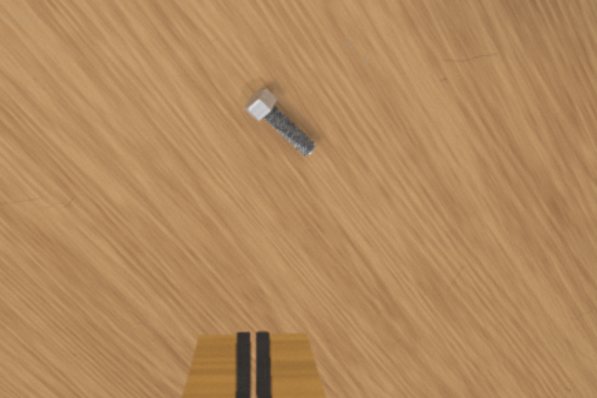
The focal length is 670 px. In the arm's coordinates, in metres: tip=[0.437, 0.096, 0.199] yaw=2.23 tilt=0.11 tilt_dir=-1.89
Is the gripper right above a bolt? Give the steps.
Bolt: at (278, 120)
Where the gripper would land: (272, 75)
Gap right in the image ≈ 0.002 m
Gap up in the image ≈ -0.013 m
Image right, in the arm's axes = (cos(yaw), sin(yaw)) = (cos(2.23), sin(2.23)) = (-0.612, 0.790)
Image up, in the arm's axes = (-sin(yaw), cos(yaw)) = (-0.790, -0.612)
Move = gap right · image right + gap up · image up = 0.002 · (-0.612, 0.790) + (-0.013) · (-0.790, -0.612) = (0.009, 0.010) m
New position = tip + move = (0.437, 0.096) + (0.009, 0.010) = (0.446, 0.106) m
Length of the move = √(0.009² + 0.010²) = 0.013 m
Lined up (within 0.02 m)? 0.013 < 0.02, so yes
